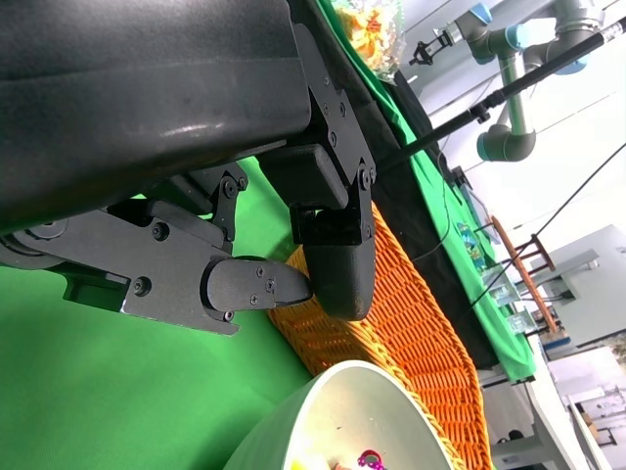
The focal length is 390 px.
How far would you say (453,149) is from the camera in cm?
164.3

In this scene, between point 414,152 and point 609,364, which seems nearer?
point 414,152

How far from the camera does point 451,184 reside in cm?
116.6

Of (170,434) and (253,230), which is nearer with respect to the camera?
(170,434)

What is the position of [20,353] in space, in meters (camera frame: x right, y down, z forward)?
(-0.138, 0.054, 0.173)

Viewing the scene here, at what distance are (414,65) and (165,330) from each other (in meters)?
1.29

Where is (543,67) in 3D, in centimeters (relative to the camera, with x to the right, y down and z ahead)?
(40.8, -30.8, 68.7)

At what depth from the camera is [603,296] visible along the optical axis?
3.864 feet

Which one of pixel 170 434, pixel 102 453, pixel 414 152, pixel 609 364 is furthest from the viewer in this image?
pixel 609 364

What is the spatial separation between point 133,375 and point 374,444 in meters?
0.16

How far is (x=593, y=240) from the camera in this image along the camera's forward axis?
132.9 centimetres

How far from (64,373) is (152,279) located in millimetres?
145

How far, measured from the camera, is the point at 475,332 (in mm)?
936

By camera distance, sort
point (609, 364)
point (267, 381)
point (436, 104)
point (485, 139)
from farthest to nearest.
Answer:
point (609, 364) → point (436, 104) → point (485, 139) → point (267, 381)

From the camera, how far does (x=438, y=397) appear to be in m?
0.45

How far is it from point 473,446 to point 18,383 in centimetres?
39.0

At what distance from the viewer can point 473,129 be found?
160.1cm

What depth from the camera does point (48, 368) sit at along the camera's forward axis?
7.09 inches

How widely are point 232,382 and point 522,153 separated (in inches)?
49.66

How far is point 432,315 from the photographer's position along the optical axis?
45.8 cm

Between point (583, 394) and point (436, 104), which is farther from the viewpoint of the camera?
point (583, 394)

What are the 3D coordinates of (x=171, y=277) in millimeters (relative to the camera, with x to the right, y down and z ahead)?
(-35, 10, 90)

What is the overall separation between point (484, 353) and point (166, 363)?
91.2cm
